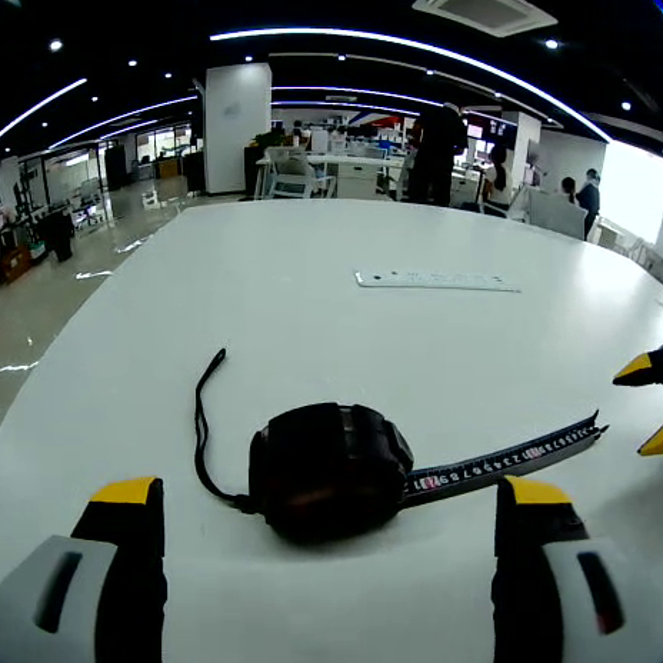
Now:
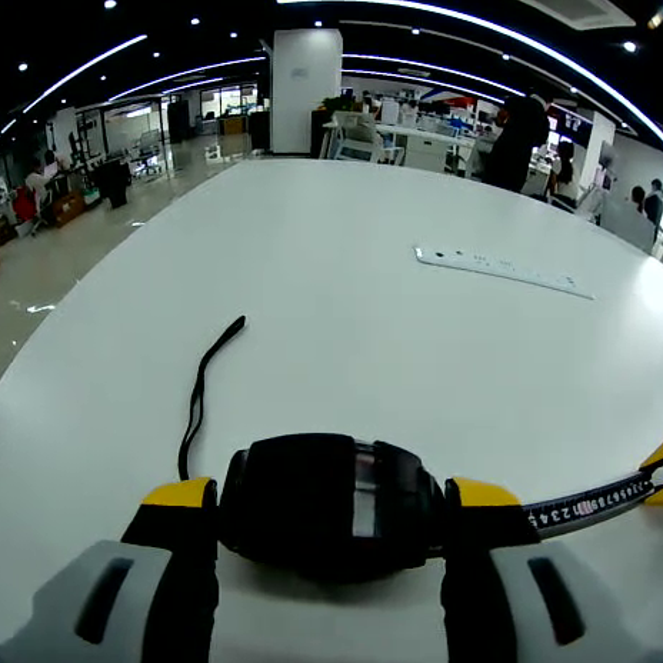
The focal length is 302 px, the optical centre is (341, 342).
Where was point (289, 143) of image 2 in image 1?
[224, 182]
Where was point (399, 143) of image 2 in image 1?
[330, 172]
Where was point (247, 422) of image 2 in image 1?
[246, 429]
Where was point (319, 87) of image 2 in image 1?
[250, 123]
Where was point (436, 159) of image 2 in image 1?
[367, 182]
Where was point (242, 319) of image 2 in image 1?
[223, 351]
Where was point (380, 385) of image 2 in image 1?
[345, 386]
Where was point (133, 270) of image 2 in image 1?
[111, 319]
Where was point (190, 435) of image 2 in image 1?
[201, 446]
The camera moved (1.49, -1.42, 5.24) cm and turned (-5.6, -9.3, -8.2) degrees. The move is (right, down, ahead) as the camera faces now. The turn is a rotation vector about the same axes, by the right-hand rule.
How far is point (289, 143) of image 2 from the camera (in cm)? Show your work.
In image 1: (224, 182)
Lens distortion: too large to triangulate
Estimated depth ~ 411.2 cm
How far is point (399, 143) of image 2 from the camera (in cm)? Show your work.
In image 1: (330, 172)
Lens distortion: too large to triangulate
Estimated depth ~ 232.8 cm
